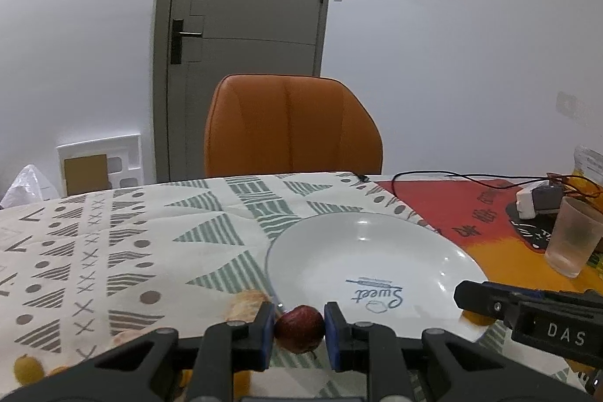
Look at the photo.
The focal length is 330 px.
Let's figure out how wide the small dark red fruit is.
The small dark red fruit: about 2.1 centimeters.
Figure out whether the white plate or the small dark red fruit is nearer the camera.
Should be the small dark red fruit.
